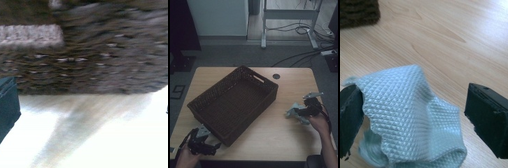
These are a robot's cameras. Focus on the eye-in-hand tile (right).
Relative to the camera, the spot at x=455, y=31 sits at a depth of 22.7 cm.
Between the spot at x=476, y=73 and the spot at x=393, y=116, the one that comes first in depth is the spot at x=393, y=116.
The spot at x=439, y=19 is at a depth of 23.3 cm.
